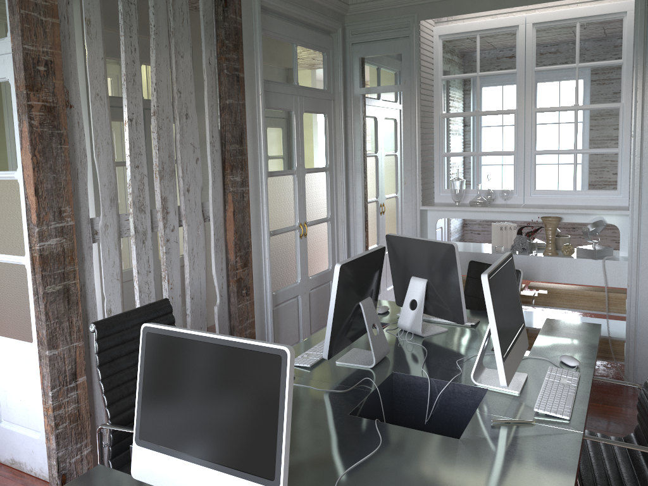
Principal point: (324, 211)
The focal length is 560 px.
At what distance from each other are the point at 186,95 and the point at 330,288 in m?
2.20

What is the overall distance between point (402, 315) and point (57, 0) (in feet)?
7.06

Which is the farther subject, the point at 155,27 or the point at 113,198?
the point at 155,27

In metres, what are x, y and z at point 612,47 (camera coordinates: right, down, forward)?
(2.10, -1.19, 4.07)

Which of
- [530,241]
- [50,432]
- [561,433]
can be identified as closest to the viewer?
[561,433]

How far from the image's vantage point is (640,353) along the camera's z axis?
3.87 m

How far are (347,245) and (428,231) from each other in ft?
2.27

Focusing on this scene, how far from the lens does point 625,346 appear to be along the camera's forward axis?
12.8ft

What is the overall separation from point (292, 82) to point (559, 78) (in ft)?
6.65

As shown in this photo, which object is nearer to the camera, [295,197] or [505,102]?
[295,197]

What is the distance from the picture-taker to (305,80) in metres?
4.25

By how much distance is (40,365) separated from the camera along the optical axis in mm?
2379

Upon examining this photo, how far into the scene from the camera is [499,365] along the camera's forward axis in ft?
6.59

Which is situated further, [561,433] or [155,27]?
[155,27]

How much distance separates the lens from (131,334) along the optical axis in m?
2.35

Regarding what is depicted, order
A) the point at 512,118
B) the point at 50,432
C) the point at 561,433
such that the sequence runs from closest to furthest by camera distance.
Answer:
the point at 561,433 < the point at 50,432 < the point at 512,118

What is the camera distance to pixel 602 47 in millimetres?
4097

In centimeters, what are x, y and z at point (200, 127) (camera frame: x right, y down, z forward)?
(-116, -80, 530)

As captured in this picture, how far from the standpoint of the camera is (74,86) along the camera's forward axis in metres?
2.47

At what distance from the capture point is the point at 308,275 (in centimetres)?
437

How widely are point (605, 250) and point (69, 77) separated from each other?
3558 mm

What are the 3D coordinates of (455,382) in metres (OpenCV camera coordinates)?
(0.53, 0.69, 2.25)

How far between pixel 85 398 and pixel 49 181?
981 mm
